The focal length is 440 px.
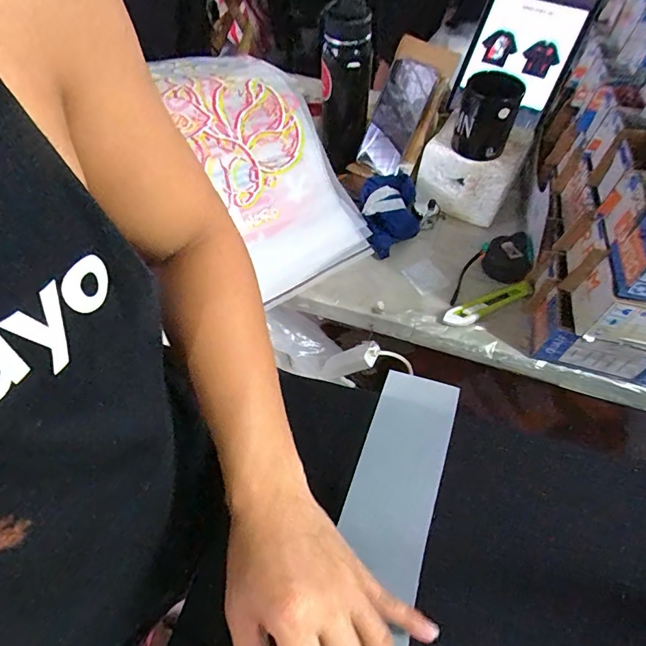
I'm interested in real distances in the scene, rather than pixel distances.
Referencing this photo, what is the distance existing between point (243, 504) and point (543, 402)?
1.661 ft

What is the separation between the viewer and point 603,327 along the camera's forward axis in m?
0.498

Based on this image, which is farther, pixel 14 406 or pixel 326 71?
pixel 326 71

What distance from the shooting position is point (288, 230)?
2.289 feet

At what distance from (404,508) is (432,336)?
0.955ft

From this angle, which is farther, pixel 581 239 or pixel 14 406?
pixel 581 239

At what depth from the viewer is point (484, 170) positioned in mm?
685

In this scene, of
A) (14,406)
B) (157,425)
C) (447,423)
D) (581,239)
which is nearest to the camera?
(14,406)

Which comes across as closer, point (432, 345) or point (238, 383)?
point (238, 383)

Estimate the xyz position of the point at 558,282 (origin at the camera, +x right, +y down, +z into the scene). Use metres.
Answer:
(0.304, -0.052, 0.567)

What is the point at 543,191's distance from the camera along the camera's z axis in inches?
25.25

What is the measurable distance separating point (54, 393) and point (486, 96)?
645 millimetres

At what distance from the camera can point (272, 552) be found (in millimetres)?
275

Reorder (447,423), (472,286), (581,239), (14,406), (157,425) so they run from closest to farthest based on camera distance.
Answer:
1. (14,406)
2. (157,425)
3. (447,423)
4. (581,239)
5. (472,286)

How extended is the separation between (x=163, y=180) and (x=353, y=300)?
419 mm

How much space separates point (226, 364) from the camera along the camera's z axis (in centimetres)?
31.6

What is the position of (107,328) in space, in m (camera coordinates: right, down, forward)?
(-0.103, 0.003, 0.209)

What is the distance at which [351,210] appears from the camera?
71.5 centimetres

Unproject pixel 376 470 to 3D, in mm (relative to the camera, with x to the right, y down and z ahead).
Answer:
(51, 139, 415)

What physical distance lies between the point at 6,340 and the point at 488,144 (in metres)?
0.679

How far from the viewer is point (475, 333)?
24.81 inches

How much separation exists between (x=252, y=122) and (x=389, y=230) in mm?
269

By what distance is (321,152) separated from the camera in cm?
73.5
